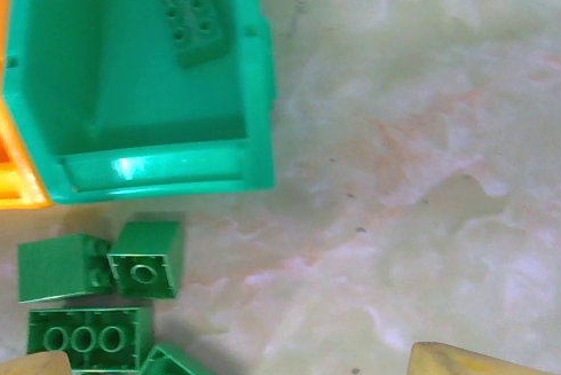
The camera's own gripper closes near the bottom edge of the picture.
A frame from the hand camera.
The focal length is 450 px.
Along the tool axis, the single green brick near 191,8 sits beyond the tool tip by eight inches.
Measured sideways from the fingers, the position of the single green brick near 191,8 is one inch to the left.
